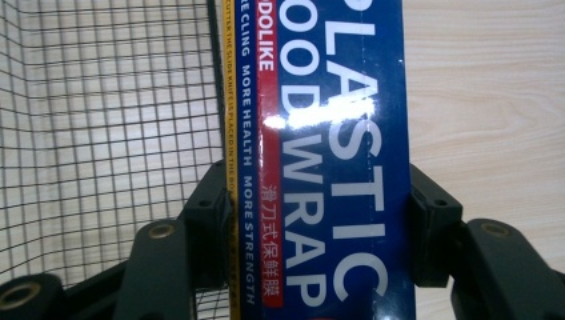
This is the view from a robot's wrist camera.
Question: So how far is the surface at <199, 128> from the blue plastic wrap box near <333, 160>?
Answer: approx. 0.179 meters

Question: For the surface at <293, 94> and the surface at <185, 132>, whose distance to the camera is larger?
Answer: the surface at <185, 132>

